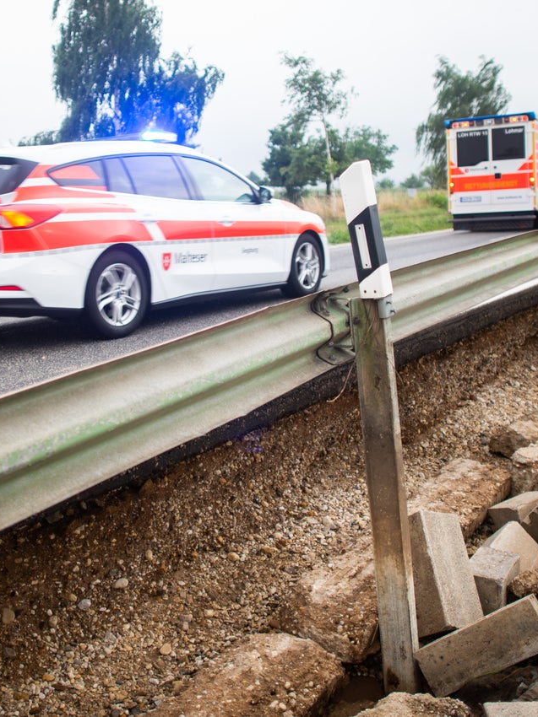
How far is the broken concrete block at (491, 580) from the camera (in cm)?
255.5
